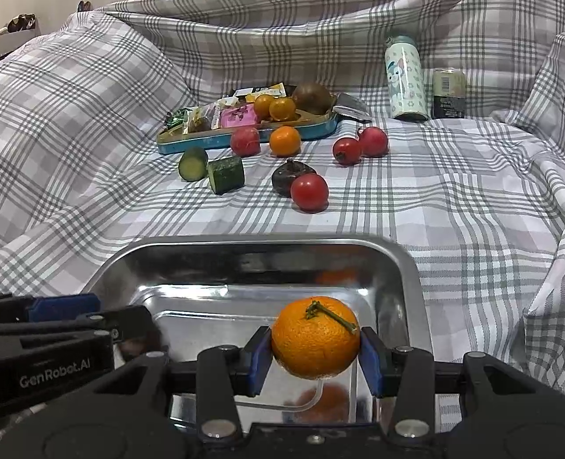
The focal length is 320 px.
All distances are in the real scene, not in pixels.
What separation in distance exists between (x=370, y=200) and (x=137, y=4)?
2.277ft

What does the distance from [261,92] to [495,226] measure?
19.61 inches

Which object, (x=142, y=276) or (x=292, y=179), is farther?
(x=292, y=179)

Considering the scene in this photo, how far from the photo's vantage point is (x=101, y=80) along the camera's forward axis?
19.83 inches

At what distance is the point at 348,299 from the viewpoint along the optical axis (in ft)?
0.75

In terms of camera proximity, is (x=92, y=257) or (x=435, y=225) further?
(x=92, y=257)

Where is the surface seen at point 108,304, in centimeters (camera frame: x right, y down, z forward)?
(-14.7, 5.9, 24.4)

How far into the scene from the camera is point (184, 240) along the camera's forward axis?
269 mm

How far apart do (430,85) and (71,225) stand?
57.6cm

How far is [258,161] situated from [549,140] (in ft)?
1.49

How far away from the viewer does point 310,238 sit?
0.24 metres

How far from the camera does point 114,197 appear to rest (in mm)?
364

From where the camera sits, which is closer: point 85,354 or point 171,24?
point 85,354

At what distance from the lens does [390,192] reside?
1.010 feet

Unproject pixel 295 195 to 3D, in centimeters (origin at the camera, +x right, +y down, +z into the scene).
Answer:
(1.2, -3.1, 29.8)

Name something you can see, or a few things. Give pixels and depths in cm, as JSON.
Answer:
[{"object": "checked cloth", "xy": [464, 193], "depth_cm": 28.7}, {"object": "blue tray", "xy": [265, 134], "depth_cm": 46.7}]

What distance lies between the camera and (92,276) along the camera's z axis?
0.27m

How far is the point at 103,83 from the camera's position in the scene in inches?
19.81
